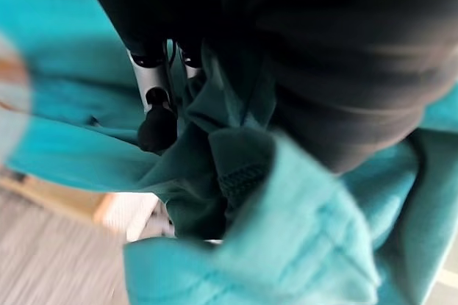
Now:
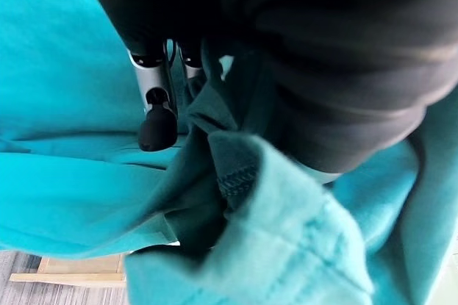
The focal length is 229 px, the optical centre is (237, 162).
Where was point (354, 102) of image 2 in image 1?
on the gripper
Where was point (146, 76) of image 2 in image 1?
moved
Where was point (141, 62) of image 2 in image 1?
on the gripper
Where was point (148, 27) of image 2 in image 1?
on the gripper
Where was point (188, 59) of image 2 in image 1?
on the gripper
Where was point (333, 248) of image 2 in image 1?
moved
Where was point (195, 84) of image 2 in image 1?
on the gripper
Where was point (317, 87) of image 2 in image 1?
on the gripper
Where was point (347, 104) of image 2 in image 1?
on the gripper
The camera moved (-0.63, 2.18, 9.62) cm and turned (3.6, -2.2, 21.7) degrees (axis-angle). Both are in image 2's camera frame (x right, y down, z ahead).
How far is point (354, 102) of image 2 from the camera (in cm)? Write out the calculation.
In image 1: it moves with the camera, so can't triangulate
Estimated depth ≈ 7.2 cm
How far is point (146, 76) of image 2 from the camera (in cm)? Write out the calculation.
In image 1: it moved, so can't triangulate
Estimated depth ≈ 13.6 cm
